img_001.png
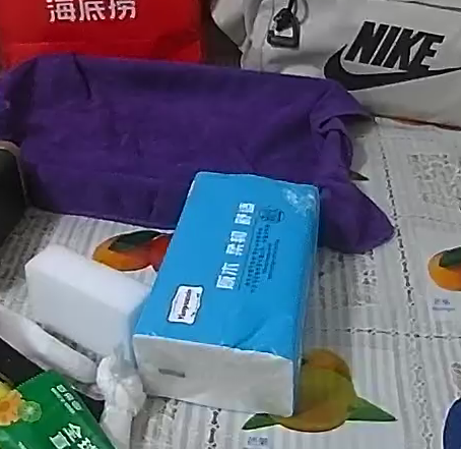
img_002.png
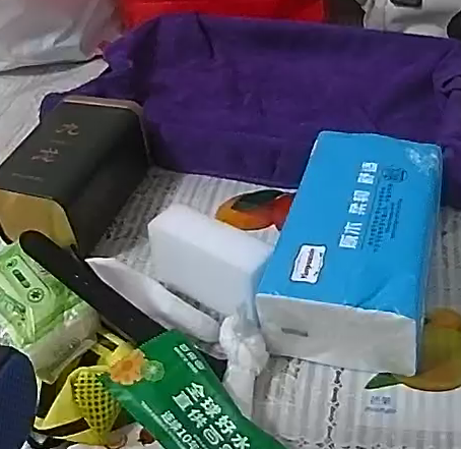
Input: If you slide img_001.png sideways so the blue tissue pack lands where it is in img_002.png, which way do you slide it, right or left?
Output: Right.
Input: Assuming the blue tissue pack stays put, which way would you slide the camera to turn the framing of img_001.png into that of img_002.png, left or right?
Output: Left.
